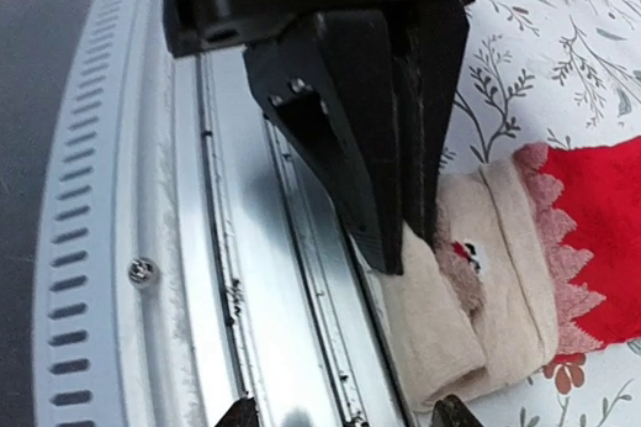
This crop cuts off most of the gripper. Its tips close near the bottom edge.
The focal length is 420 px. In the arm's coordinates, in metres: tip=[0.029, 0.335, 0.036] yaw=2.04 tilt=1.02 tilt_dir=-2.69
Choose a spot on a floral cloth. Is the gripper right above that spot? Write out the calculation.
Floral cloth: pixel (598, 62)
Going straight down, the gripper lands at: (345, 423)
Gap right in the image ≈ 0.158 m
Gap up in the image ≈ 0.177 m
Image right, in the arm's axes = (cos(yaw), sin(yaw)) = (cos(2.04), sin(2.04)) = (-0.452, 0.892)
Image up, in the arm's axes = (-sin(yaw), cos(yaw)) = (-0.892, -0.452)
Move = gap right × image right + gap up × image up = 0.158 × (-0.452, 0.892) + 0.177 × (-0.892, -0.452) = (-0.229, 0.061) m
New position = tip + move = (0.029, 0.335) + (-0.229, 0.061) = (-0.200, 0.396) m
Distance to move = √((-0.229)² + 0.061²) = 0.237 m
Lined up (within 0.02 m)? 0.237 ≥ 0.02, so no
